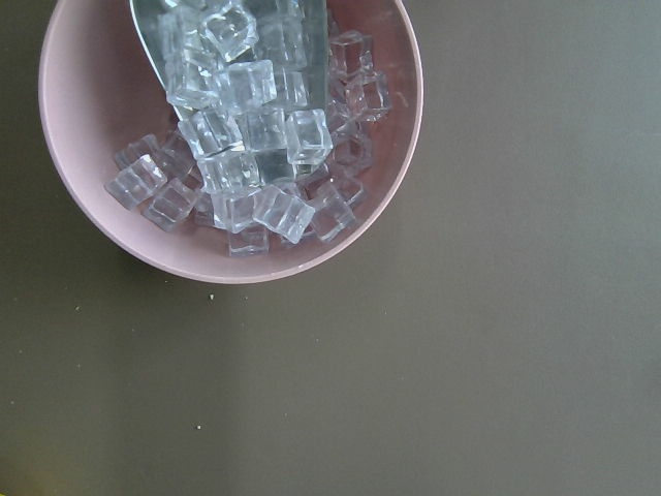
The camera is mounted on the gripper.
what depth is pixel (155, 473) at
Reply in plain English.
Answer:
From the lens, pixel (155, 473) is about 36.0 cm away.
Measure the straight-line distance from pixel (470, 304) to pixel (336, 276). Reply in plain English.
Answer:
The vector from pixel (470, 304) to pixel (336, 276) has a length of 10.2 cm.
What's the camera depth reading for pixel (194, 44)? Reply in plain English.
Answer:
In this image, the depth of pixel (194, 44) is roughly 25.0 cm.
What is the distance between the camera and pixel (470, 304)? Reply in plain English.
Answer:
The estimated depth of pixel (470, 304) from the camera is 35.5 cm.
